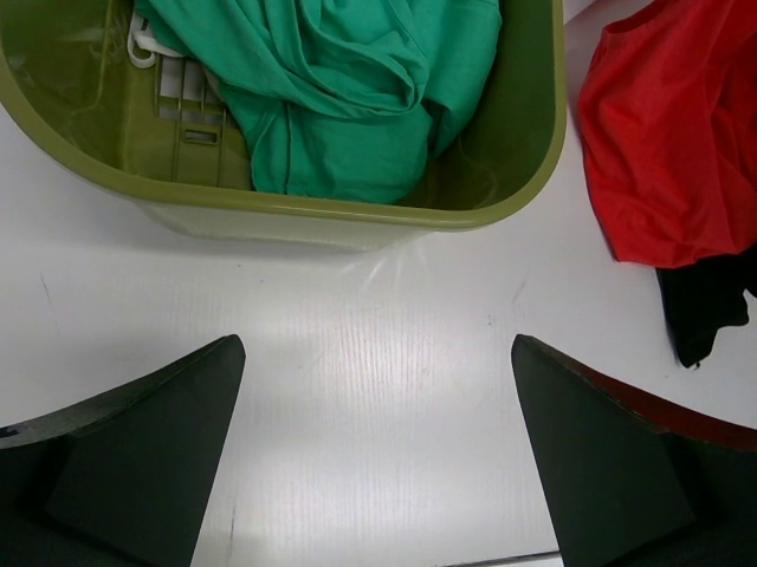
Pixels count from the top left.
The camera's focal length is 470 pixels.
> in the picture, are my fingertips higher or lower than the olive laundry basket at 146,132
Lower.
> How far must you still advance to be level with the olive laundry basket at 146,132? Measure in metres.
0.218 m.
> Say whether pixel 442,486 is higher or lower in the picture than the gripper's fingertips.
Lower.
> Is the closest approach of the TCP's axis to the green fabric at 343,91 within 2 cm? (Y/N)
N.
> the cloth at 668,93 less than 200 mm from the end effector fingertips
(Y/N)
N.
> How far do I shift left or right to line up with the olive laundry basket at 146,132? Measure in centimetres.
Left by 16.9 cm.
